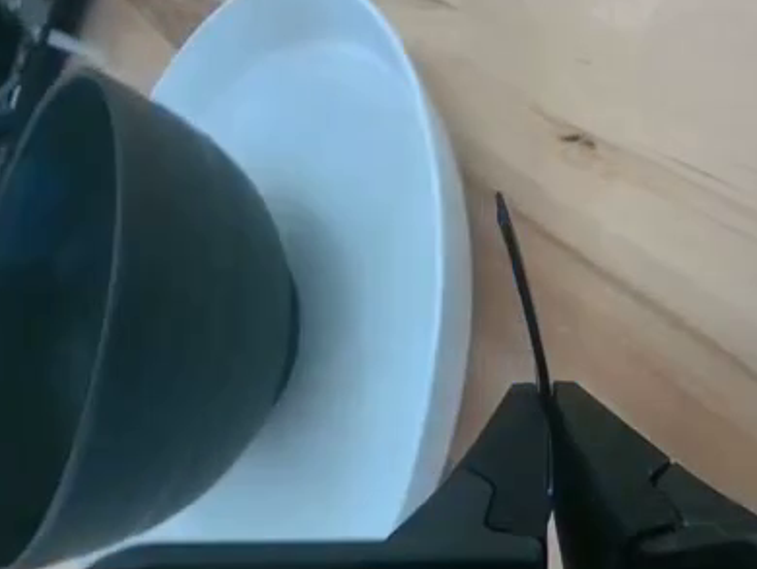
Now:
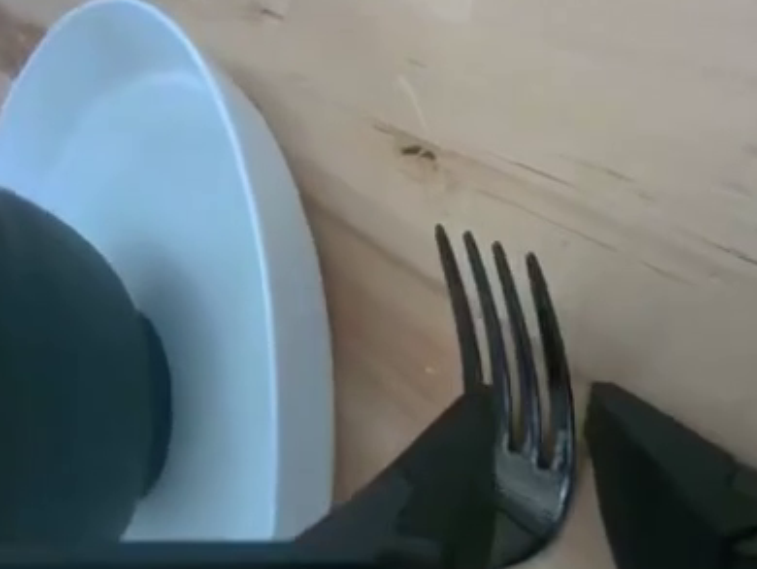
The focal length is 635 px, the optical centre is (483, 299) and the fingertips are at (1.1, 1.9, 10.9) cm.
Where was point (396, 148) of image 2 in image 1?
[556, 135]
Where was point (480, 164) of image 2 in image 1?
[641, 157]
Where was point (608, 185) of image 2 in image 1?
out of view
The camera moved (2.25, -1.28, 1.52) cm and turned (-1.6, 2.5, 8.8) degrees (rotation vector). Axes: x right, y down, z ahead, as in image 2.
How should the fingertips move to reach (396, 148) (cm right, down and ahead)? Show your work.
Same point in image 1: (556, 135)
Lens distortion: small
With the camera's turn undone = (556, 135) rotated by (1.6, -2.5, -8.8) degrees = (501, 109)
Disparity in x = 501 − 396 = 105 px
Pixels from centre = 501 − 483 = 18 px
Depth = (focal length × move right − pixels from centre × move ahead) / disparity = (635 × 2.25 − 18 × 1.52) / 105 = (1428.75 − 27.36) / 105 = 1401.39 / 105 = 13.3 cm
Right of the camera = (x − centre x) × depth / focal length = (396 − 483) × 13.3 / 635 = -1.8 cm
Down from the camera = (y − centre y) × depth / focal length = (148 − 299) × 13.3 / 635 = -3.2 cm
Offset = (right, down, depth) − fingertips = (-1.8, -3.2, 13.3) − (1.1, 1.9, 10.9) = (-2.9, -5.1, 2.4) cm
If I closed now, would that point be between the fingertips? no
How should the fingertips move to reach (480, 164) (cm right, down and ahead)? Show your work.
Same point in image 1: (641, 157)
Lens distortion: small
With the camera's turn undone = (641, 157) rotated by (1.6, -2.5, -8.8) degrees = (588, 119)
Disparity in x = 588 − 480 = 108 px
Pixels from centre = 588 − 483 = 105 px
Depth = (focal length × move right − pixels from centre × move ahead) / disparity = (635 × 2.25 − 105 × 1.52) / 108 = (1428.75 − 159.6) / 108 = 1269.15 / 108 = 11.8 cm
Right of the camera = (x − centre x) × depth / focal length = (480 − 483) × 11.8 / 635 = -0.1 cm
Down from the camera = (y − centre y) × depth / focal length = (164 − 299) × 11.8 / 635 = -2.5 cm
Offset = (right, down, depth) − fingertips = (-0.1, -2.5, 11.8) − (1.1, 1.9, 10.9) = (-1.2, -4.4, 0.9) cm
If I closed now, would that point be between the fingertips? no
